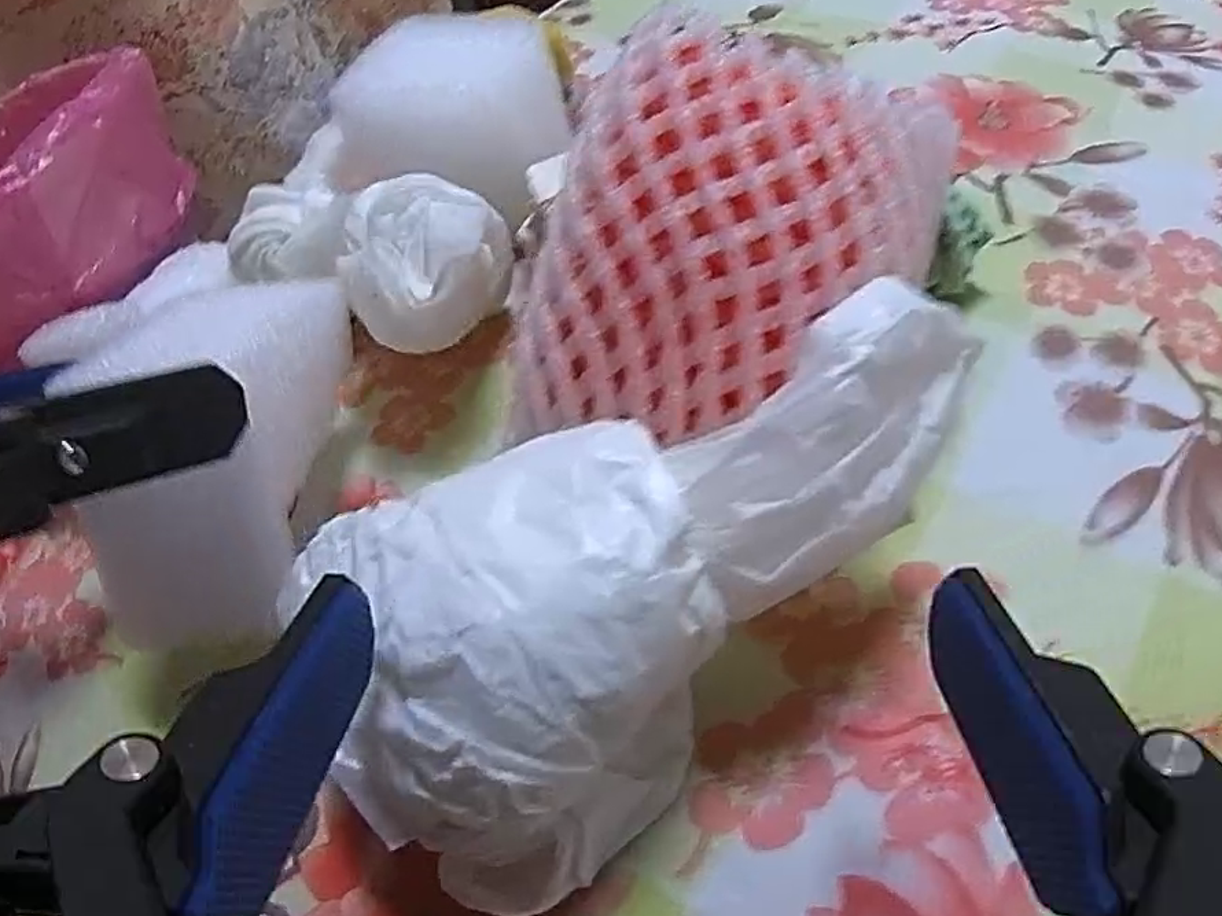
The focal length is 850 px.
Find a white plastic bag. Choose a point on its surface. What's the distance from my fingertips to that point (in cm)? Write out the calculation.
Where the fingertips would meet: pixel (657, 600), depth ≈ 12.9 cm
White plastic bag: pixel (422, 265), depth ≈ 20.9 cm
Ahead = object depth - fingertip depth = 20.9 - 12.9 = 8.0 cm
Right of the fingertips ≈ -5.9 cm
Down from the fingertips ≈ -6.2 cm
Total distance = sqrt(ahead^2 + right^2 + down^2) = sqrt(8.0^2 + (-5.9)^2 + (-6.2)^2) = 11.7 cm
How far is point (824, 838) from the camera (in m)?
0.143
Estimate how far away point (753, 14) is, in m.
0.383
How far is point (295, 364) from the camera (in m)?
0.182
